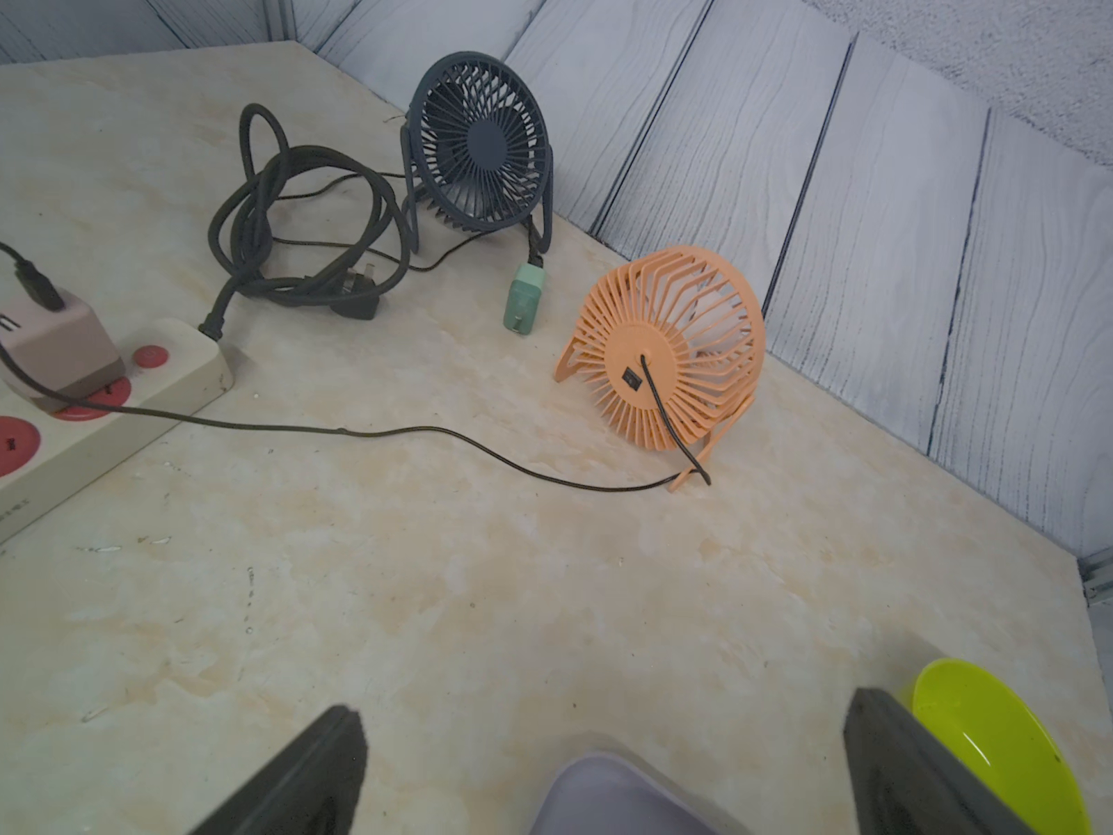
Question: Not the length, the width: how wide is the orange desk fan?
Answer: 13.5cm.

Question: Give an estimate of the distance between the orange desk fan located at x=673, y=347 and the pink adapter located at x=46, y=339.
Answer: 32.9cm.

